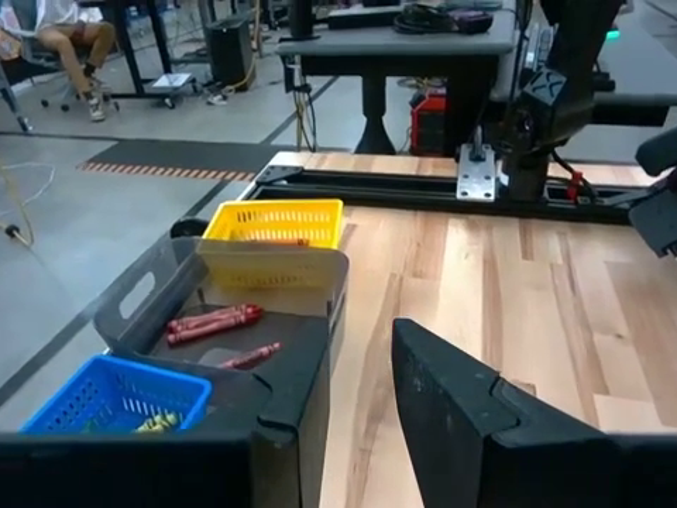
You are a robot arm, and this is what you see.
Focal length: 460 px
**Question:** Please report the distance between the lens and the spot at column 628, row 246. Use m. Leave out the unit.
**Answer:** 0.540

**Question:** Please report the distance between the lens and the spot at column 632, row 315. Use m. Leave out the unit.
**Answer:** 0.447

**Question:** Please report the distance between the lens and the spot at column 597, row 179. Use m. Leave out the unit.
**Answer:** 0.662

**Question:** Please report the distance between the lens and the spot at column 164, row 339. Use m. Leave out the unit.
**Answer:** 0.448

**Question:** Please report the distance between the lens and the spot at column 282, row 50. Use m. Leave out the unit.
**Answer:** 0.955

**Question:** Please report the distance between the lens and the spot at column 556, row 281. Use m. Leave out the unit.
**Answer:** 0.495

